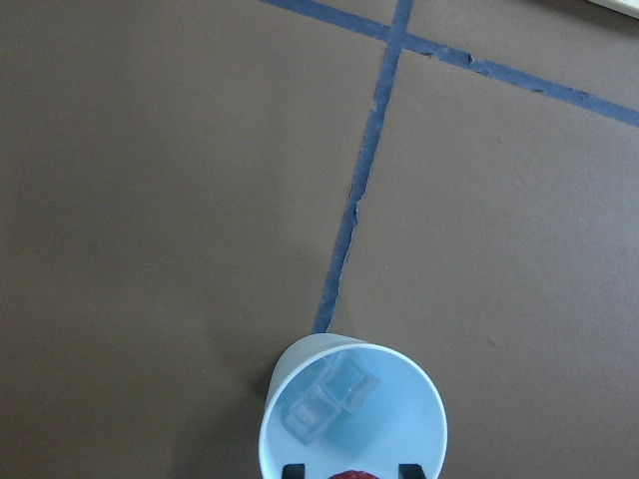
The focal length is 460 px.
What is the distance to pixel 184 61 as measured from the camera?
25.6 centimetres

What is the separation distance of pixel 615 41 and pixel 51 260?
367mm

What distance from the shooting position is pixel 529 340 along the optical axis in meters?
0.288

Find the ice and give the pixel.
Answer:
(330, 396)

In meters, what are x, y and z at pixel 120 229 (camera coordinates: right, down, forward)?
(-0.108, -0.007, 0.250)

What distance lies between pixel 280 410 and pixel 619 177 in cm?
25.8

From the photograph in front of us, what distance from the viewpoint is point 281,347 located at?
0.263 metres

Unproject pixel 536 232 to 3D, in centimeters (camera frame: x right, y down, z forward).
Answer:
(13.5, -0.6, 29.0)

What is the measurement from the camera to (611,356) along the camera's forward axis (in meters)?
0.297

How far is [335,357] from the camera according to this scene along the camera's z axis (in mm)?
261

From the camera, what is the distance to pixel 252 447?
26.0 cm

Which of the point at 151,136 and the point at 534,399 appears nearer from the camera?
the point at 151,136

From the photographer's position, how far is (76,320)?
0.807 feet

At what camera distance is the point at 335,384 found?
0.263m

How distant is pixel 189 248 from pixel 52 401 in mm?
106

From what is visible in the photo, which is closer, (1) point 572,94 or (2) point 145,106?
(2) point 145,106

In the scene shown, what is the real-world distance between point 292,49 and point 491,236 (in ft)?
0.533
